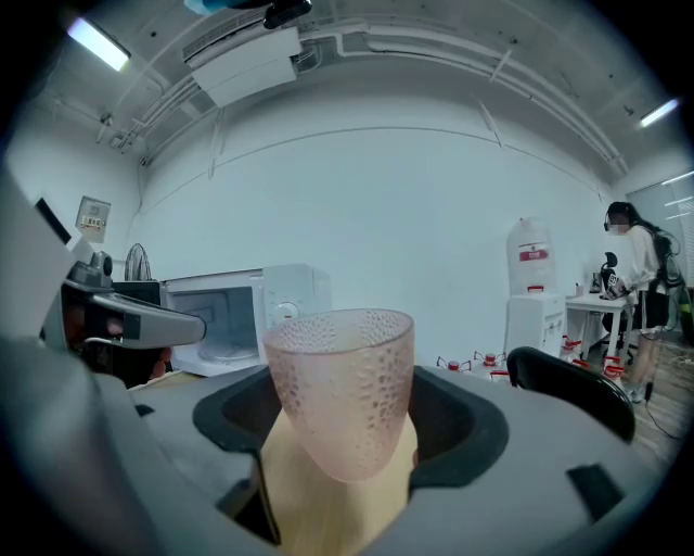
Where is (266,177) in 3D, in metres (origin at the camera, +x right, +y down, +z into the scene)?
(-0.580, -0.755, 0.990)

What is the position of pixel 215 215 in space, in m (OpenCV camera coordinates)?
(-1.026, -0.523, 1.023)

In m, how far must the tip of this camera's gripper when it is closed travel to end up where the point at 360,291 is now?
0.82

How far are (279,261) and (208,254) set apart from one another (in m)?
0.64

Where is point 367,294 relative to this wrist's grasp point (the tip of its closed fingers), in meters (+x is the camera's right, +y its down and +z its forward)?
(0.120, 0.016, 0.816)

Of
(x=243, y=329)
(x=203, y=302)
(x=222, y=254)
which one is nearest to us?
(x=203, y=302)

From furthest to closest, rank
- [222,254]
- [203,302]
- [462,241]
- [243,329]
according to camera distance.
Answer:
[222,254] → [462,241] → [243,329] → [203,302]

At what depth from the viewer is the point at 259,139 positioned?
1010mm

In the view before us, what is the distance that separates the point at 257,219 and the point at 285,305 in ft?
3.32

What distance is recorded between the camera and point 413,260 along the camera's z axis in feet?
2.96

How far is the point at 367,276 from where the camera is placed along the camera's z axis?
92.5cm

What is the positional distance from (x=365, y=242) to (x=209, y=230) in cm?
119.1

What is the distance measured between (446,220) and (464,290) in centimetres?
44.1

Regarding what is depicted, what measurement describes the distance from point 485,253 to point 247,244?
156.2 centimetres

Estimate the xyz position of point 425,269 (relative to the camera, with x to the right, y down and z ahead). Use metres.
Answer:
(0.456, -0.075, 0.897)

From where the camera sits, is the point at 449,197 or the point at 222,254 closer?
the point at 449,197

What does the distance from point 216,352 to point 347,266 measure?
2.413ft

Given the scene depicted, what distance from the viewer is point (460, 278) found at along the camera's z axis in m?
0.88

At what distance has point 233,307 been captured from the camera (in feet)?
1.75

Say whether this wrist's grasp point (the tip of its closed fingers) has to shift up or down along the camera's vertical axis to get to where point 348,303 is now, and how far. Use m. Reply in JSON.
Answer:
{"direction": "down", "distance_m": 0.066}

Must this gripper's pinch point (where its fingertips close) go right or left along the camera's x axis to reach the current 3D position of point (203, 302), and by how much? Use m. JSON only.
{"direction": "left", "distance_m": 0.465}

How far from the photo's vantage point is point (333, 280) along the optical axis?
3.079 feet

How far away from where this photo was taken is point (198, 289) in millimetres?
279

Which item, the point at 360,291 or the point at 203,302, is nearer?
the point at 203,302

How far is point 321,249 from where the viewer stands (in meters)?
0.95

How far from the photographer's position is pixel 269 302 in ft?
0.82
